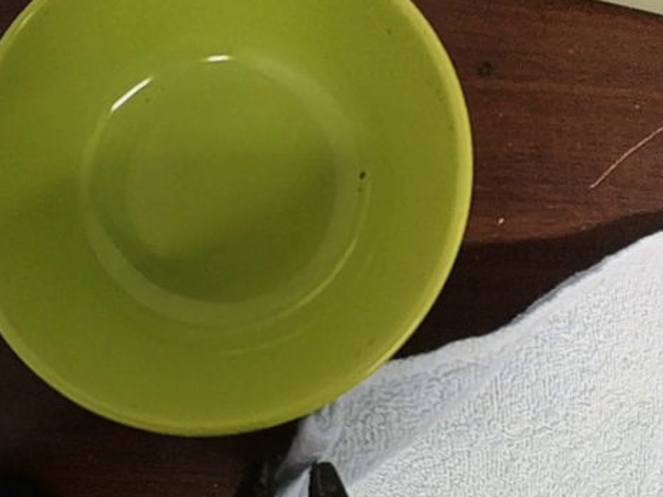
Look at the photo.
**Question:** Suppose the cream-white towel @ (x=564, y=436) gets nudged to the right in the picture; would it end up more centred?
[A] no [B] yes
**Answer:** [A]

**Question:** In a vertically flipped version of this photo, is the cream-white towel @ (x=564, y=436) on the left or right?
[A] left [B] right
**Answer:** [B]

